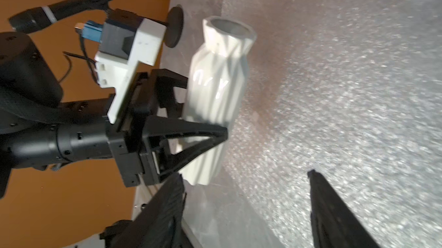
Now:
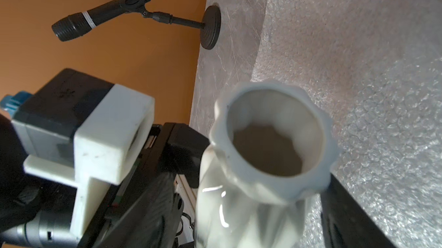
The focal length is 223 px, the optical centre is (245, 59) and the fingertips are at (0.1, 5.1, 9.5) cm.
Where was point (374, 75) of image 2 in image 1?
[297, 54]
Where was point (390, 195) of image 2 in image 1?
[306, 138]
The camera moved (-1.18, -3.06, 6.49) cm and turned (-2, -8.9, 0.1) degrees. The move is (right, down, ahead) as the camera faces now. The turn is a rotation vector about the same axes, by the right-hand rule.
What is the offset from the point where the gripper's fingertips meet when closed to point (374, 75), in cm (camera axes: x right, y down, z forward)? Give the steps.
Same point in image 1: (297, 54)
Lens distortion: small
Without the rotation = (297, 54) rotated by (2, 8.9, -0.1) degrees = (335, 46)
Disparity in x = 335 − 374 = -39 px
Pixels from centre = 335 − 245 = 90 px
Depth = (focal length × move right − pixels from centre × move ahead) / disparity = (223 × (-1.18) − 90 × 6.49) / (-39) = (-263.14 − 584.1) / (-39) = -847.24 / (-39) = 21.7 cm
Right of the camera ≈ 12.6 cm
Down from the camera ≈ 1.4 cm
Offset = (right, down, depth) − fingertips = (12.6, 1.4, 21.7) − (0.1, 5.1, 9.5) = (12.5, -3.7, 12.2) cm
If I closed now, would that point be between the fingertips? no
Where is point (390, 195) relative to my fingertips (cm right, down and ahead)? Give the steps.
Same point in image 1: (306, 138)
Lens distortion: small
Without the rotation = (306, 138) rotated by (2, 8.9, -0.1) degrees = (344, 133)
Disparity in y = 133 − 195 = -62 px
Pixels from centre = 133 − 59 = 74 px
Depth = (focal length × move down − pixels from centre × move ahead) / disparity = (223 × (-3.06) − 74 × 6.49) / (-62) = (-682.38 − 480.26) / (-62) = -1162.64 / (-62) = 18.8 cm
Right of the camera ≈ 12.3 cm
Down from the camera ≈ 10.8 cm
Offset = (right, down, depth) − fingertips = (12.3, 10.8, 18.8) − (0.1, 5.1, 9.5) = (12.2, 5.7, 9.3) cm
If I closed now, would that point be between the fingertips? no
